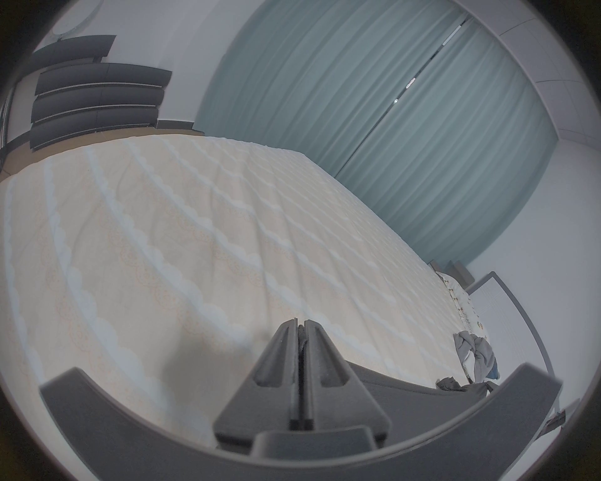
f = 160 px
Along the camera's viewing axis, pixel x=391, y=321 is 11 inches out.
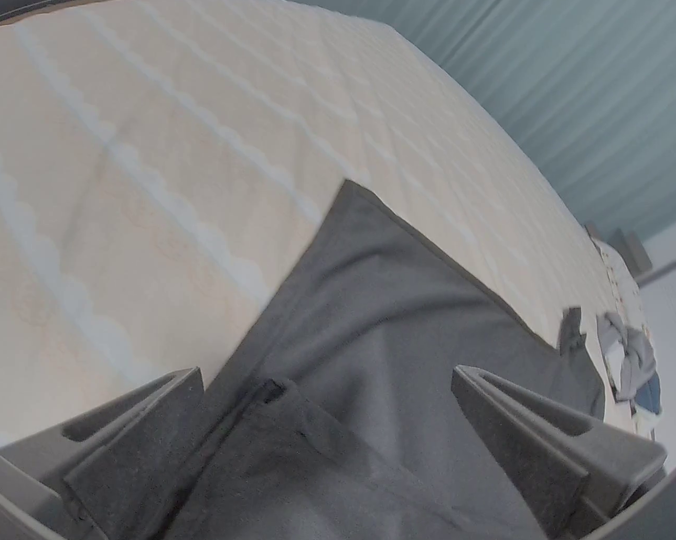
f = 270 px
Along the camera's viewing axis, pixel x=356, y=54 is 18 inches out.
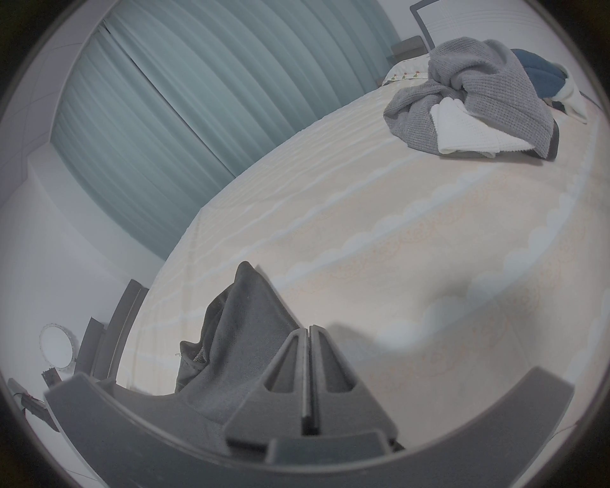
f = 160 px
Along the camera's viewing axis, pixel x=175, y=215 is 58 inches out.
